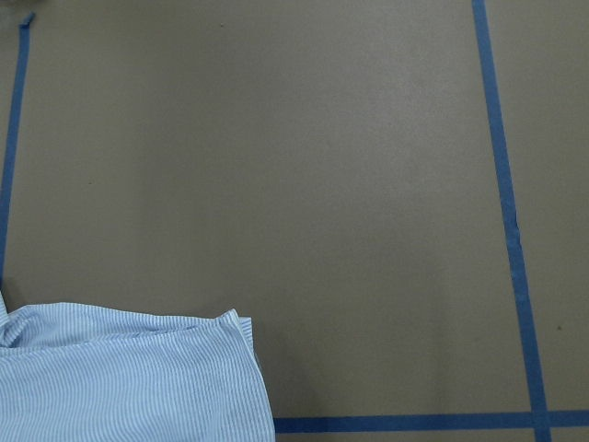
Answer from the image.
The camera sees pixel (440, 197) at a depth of 12.4 inches.
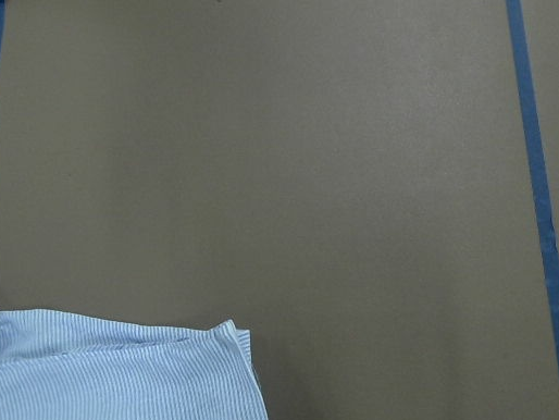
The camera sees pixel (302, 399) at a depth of 12.1 inches.
